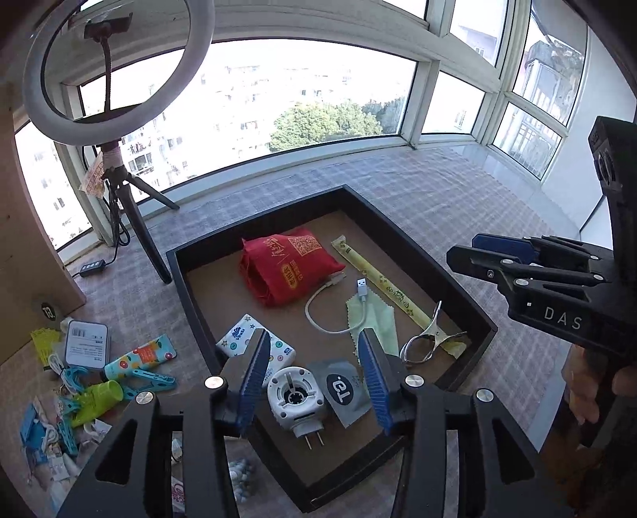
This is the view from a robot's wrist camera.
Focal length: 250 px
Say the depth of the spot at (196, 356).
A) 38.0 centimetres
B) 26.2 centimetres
B
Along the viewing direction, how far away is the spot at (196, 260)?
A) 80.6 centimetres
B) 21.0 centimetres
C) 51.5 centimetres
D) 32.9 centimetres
D
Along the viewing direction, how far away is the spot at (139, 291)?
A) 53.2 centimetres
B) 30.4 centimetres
B
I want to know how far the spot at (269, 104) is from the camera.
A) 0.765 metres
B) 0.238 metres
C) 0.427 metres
C
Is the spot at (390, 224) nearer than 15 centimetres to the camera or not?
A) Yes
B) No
B
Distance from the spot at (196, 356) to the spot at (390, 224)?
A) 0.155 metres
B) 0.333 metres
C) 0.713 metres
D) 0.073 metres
B
